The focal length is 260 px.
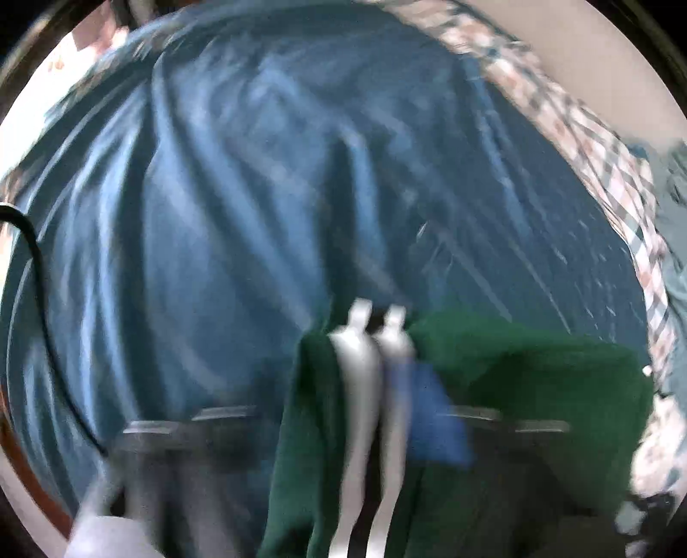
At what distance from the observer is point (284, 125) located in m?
0.169

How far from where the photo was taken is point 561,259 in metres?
0.214

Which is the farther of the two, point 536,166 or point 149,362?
point 536,166

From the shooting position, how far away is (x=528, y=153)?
256 mm

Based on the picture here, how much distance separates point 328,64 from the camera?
20.3cm

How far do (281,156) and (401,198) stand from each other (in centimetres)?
9.0

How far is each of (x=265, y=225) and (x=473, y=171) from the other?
0.629ft

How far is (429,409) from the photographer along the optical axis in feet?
0.353

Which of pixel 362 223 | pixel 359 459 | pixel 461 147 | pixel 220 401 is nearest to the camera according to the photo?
pixel 359 459

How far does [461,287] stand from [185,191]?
0.202 metres

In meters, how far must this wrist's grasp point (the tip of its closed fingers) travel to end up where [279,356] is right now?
0.036

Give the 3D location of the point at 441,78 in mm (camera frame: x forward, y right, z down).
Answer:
(244, 124, -277)

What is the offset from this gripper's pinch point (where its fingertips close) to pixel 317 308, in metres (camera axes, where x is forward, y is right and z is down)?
(0.015, -0.015, -0.025)

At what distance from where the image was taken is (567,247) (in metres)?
0.225

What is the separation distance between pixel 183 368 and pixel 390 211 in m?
0.162

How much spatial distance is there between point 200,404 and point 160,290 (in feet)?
0.226

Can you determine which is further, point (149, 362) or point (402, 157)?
point (402, 157)

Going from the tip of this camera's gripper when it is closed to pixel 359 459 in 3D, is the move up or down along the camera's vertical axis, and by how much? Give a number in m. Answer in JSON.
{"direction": "down", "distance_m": 0.037}

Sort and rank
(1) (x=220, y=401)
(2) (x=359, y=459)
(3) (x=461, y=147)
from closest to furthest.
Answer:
(2) (x=359, y=459) → (1) (x=220, y=401) → (3) (x=461, y=147)

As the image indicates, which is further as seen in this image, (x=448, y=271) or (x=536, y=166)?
(x=536, y=166)

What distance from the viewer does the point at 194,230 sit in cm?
13.9

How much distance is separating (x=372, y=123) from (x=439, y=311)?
161 millimetres

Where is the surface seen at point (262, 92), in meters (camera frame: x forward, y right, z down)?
(0.175, -0.073, -0.174)

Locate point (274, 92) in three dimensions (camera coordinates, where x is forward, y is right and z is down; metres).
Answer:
(0.177, -0.063, -0.174)

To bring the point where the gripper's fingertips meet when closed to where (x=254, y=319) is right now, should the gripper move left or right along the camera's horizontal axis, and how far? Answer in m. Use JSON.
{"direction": "left", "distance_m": 0.049}

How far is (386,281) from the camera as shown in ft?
0.531

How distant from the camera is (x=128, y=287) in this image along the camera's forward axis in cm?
12.1
